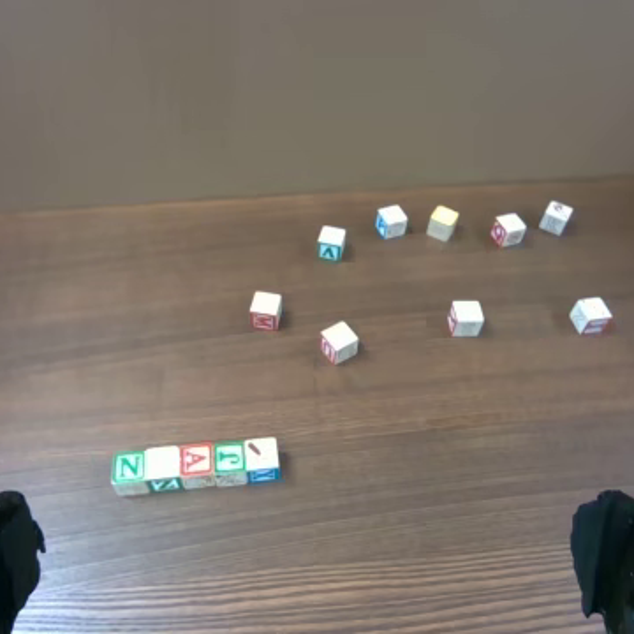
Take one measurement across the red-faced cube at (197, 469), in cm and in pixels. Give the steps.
True size ≈ 4.0 cm
Opposite edges: (196, 445), (198, 488)
Size in pixels = √((198 − 196)² + (488 − 445)²) = 43 px
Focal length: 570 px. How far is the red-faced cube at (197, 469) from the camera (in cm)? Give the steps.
Depth = focal length × true size ÷ size in pixels = 570 × 4.0 ÷ 43 = 53.0 cm
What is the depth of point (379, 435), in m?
0.57
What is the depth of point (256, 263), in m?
0.72
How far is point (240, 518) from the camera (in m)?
0.52
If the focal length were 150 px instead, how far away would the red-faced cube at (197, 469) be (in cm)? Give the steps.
Depth = focal length × true size ÷ size in pixels = 150 × 4.0 ÷ 43 = 14.0 cm
